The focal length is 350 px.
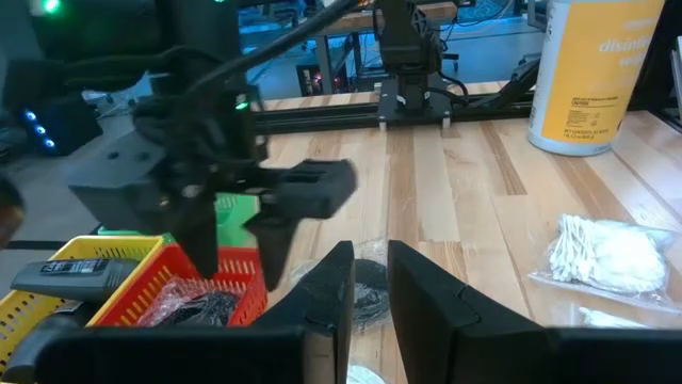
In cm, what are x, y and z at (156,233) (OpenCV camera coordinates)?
(-9.4, 1.9, 17.3)

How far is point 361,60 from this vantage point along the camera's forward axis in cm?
284.4

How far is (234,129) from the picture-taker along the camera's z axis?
8.17 inches

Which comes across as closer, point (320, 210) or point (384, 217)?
point (320, 210)

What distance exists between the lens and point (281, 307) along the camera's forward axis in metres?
0.064

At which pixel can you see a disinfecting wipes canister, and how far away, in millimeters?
(589, 74), 397 millimeters

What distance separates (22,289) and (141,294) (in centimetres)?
10.5

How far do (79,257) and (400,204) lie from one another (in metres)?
0.363

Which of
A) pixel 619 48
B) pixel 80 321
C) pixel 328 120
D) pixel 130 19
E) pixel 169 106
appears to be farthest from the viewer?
pixel 328 120

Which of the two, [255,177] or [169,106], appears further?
[255,177]

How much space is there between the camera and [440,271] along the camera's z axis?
0.083 metres

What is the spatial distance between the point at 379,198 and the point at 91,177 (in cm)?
33.1

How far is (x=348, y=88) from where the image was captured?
2514 millimetres

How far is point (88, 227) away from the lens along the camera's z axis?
6.923 ft

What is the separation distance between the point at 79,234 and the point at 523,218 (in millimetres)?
2479

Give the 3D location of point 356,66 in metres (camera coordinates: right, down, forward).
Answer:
(0.105, -1.025, 2.752)

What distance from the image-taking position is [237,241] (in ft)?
1.252

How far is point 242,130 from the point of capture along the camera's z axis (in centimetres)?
21.1
